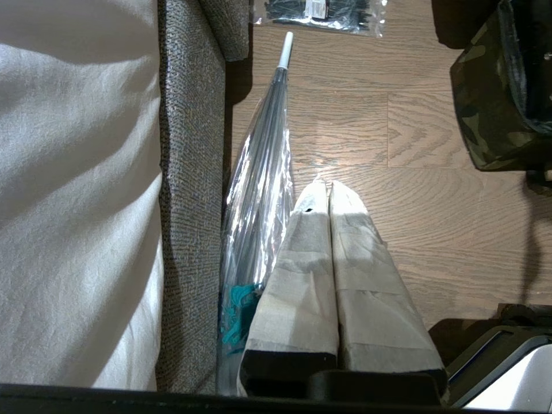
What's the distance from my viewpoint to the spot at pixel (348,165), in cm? 63.2 cm.
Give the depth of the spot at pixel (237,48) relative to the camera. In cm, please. 50.0 cm.
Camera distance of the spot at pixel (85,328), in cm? 19.9 cm.
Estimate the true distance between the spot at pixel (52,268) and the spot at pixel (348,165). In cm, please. 51.7 cm.
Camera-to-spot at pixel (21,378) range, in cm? 15.8 cm.
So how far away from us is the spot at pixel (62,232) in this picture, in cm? 18.6 cm.
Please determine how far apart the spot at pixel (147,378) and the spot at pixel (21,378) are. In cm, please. 11.6 cm.
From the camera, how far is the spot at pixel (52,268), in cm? 17.9 cm.
